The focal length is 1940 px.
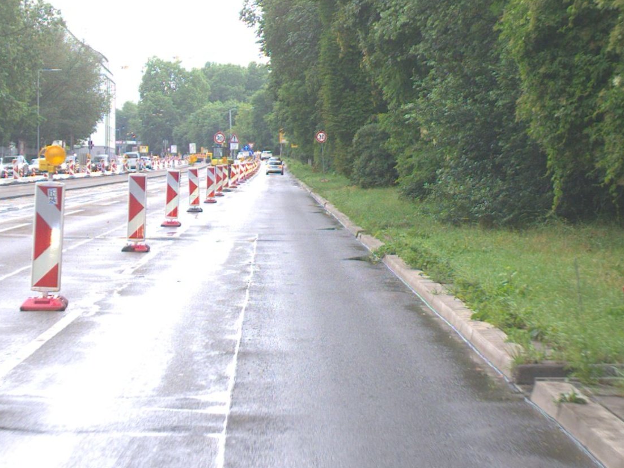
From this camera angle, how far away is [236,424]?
36.6 ft

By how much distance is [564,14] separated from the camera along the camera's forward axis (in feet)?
85.1

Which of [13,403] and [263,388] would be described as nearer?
[13,403]

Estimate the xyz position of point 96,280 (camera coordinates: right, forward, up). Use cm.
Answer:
(-259, 2331, -56)

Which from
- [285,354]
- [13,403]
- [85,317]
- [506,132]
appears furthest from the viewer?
[506,132]

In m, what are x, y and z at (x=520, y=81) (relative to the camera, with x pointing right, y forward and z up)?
(3.46, 32.23, 2.52)

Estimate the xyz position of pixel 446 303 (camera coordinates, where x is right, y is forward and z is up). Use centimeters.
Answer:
(139, 2013, -71)

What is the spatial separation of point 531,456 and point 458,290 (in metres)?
10.3

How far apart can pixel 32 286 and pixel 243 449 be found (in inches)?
478

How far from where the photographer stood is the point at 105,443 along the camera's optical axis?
10299mm

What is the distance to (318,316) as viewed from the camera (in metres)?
18.5

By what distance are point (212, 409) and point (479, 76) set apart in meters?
23.9

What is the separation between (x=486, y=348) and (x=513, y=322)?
51 centimetres

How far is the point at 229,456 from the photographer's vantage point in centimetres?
995

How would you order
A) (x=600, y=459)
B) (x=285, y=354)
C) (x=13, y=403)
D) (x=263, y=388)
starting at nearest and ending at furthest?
(x=600, y=459) < (x=13, y=403) < (x=263, y=388) < (x=285, y=354)

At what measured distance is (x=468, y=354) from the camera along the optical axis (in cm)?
1525

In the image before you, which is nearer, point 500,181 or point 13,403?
point 13,403

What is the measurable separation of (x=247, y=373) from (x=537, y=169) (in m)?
20.3

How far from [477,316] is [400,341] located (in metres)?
1.50

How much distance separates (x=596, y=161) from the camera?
2830cm

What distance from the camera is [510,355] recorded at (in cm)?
1441

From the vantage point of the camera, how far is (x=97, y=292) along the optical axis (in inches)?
840

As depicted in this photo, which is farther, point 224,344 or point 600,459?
point 224,344
